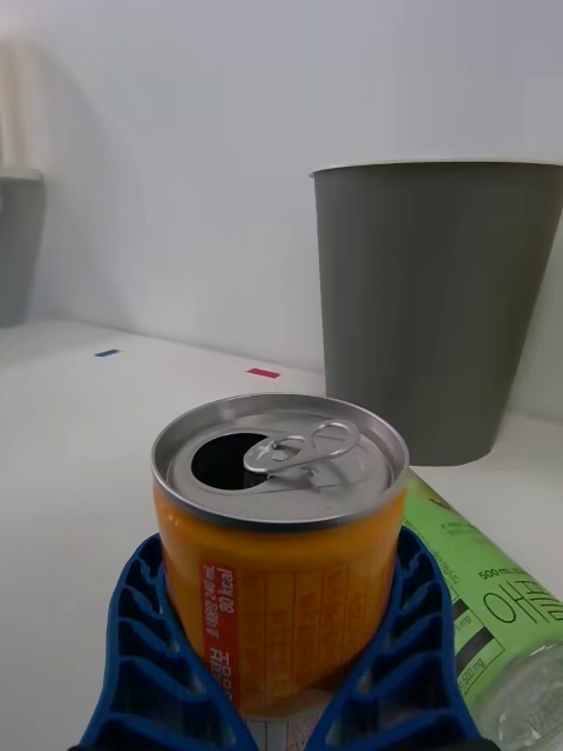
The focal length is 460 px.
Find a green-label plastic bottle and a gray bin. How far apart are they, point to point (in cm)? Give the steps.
Green-label plastic bottle: at (509, 640), depth ≈ 15.1 cm
Gray bin: at (428, 300), depth ≈ 33.0 cm
Offset in the image plane ≈ 14.5 cm
Depth offset = 33.0 − 15.1 = 17.9 cm
Total distance = √(offset in the image plane² + depth offset²) = √(14.5² + 17.9²) = 23.0 cm
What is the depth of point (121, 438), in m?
0.425
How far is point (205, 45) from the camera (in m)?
0.558
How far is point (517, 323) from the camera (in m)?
0.353
